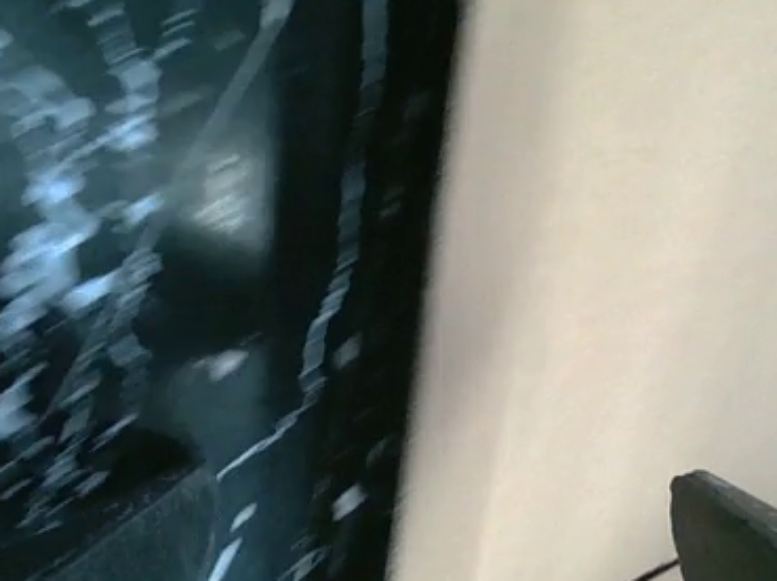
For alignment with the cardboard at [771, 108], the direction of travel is right.
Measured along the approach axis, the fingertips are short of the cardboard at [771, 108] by 13 centimeters.
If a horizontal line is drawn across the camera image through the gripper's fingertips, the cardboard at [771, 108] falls above it.
